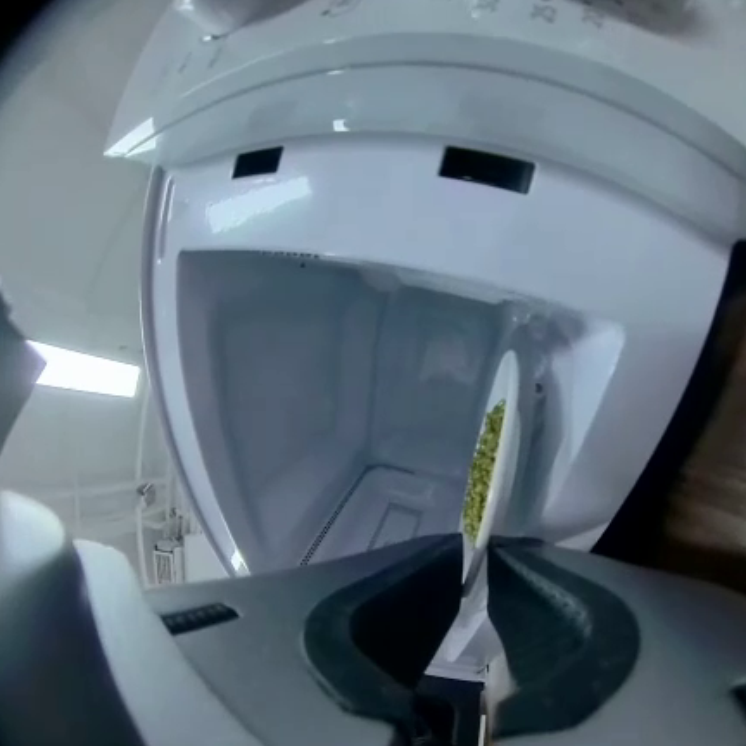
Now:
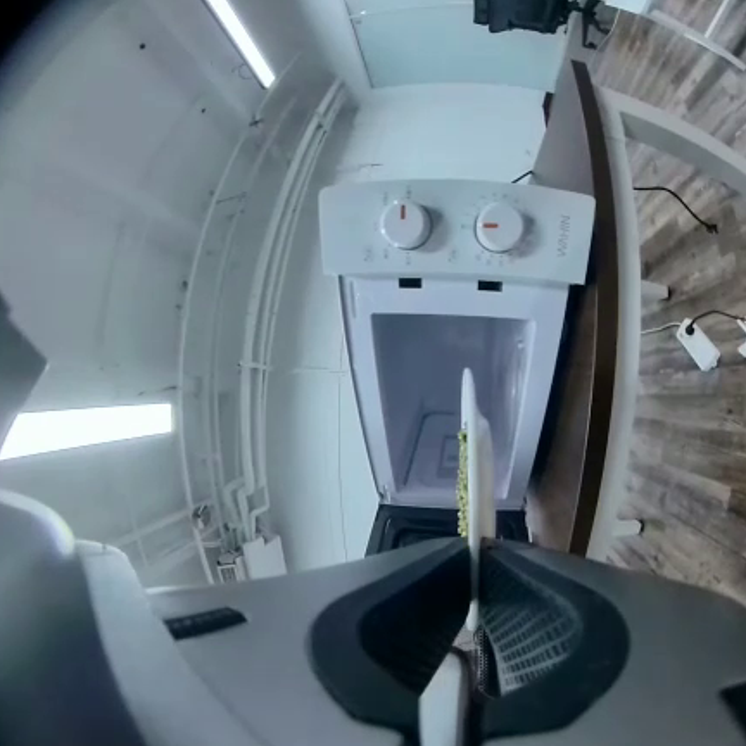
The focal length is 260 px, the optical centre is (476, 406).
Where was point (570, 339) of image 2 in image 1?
[688, 408]
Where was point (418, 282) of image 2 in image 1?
[274, 158]
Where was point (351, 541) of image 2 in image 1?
hidden
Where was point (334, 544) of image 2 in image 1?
hidden
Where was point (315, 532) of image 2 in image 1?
hidden
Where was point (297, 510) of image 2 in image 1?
hidden
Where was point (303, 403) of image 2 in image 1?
hidden
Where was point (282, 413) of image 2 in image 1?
hidden
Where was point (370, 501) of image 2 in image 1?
hidden
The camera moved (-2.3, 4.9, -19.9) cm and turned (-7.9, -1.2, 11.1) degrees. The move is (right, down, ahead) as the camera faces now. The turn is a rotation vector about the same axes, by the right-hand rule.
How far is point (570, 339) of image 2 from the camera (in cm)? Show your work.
Same point in image 1: (688, 408)
Lens distortion: too large to triangulate
Depth by eye ≈ 28.4 cm
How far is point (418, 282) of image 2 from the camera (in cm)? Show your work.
Same point in image 1: (274, 158)
Lens distortion: too large to triangulate
Depth by eye ≈ 24.2 cm
